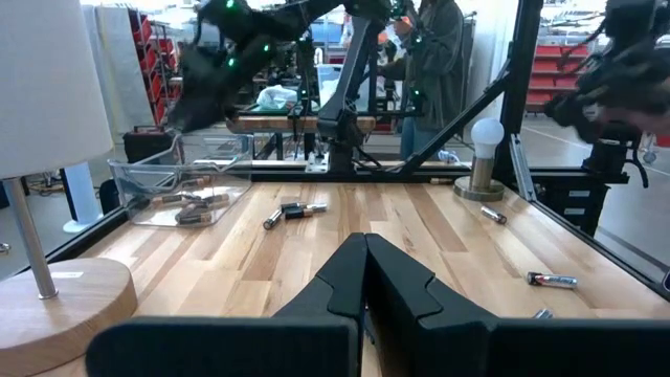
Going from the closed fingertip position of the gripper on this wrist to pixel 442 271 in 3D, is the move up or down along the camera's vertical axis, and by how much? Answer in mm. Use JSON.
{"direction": "down", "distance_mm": 84}

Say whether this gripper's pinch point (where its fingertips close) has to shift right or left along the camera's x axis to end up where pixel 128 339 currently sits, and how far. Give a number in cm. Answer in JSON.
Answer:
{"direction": "left", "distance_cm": 3.2}

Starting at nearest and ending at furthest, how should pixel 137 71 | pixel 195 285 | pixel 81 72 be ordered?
pixel 81 72 < pixel 195 285 < pixel 137 71

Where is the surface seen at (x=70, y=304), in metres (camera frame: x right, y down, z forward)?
(-0.250, 0.106, 0.314)

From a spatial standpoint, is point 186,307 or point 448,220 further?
point 448,220

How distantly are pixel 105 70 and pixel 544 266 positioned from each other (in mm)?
4700

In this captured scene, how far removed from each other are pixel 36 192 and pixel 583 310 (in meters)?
4.218

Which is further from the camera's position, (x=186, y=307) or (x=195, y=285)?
(x=195, y=285)

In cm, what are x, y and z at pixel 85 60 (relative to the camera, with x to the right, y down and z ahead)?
(-21.0, -10.9, 27.9)

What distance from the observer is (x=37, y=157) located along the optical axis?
243 millimetres

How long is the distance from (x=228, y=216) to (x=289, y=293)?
0.836ft

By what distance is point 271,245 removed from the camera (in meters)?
0.499

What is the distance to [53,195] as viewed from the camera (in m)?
3.103

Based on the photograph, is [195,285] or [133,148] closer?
[195,285]

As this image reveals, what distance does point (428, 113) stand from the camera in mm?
1840

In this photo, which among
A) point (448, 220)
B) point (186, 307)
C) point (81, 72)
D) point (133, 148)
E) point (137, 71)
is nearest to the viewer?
point (81, 72)

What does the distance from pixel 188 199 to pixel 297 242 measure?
0.200 m

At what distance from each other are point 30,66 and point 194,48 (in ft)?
0.869

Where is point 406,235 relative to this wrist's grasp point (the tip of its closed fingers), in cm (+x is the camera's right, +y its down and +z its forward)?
(9.9, 4.9, 42.2)

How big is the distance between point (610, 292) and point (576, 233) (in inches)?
6.20

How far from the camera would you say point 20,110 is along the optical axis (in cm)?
23.3

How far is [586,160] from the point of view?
81.0 centimetres

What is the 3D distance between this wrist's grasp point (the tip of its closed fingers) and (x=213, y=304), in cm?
32.1

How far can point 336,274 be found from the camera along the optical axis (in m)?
0.075

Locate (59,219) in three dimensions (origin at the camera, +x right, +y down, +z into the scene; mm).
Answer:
(-2162, 218, 2606)

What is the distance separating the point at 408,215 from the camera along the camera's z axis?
0.602m

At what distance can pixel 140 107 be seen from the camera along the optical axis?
4190mm
